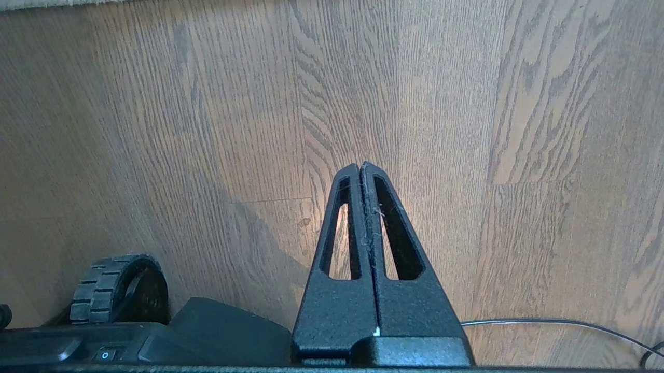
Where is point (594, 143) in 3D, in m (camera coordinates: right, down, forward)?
(0.355, -0.060, 0.449)

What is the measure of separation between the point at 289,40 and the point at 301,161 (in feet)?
0.510

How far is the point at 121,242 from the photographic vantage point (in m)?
0.526

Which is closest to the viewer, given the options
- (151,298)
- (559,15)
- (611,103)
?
(559,15)

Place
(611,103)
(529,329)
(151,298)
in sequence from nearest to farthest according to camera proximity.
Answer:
(611,103), (151,298), (529,329)

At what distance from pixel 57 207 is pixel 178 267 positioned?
19.7cm

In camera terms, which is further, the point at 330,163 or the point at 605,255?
the point at 605,255

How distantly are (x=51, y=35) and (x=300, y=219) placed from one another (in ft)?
1.268

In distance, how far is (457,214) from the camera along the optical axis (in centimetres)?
48.9

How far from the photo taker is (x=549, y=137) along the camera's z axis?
17.48 inches

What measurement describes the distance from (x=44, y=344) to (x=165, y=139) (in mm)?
264

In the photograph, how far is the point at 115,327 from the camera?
36.1 centimetres

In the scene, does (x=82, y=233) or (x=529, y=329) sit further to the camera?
(x=529, y=329)

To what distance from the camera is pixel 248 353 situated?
44.2 centimetres

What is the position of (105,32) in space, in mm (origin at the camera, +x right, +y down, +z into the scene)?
(-276, -189, 404)

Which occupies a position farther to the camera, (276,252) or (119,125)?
(276,252)

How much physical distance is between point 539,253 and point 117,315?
60.6 cm

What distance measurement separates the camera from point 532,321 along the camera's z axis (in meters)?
0.566

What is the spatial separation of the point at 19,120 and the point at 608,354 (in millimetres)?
1010

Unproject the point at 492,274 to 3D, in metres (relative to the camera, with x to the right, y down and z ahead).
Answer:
(0.253, 0.137, 0.528)

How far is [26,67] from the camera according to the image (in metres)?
0.421

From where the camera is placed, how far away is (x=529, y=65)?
1.343 feet

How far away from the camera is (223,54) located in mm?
412
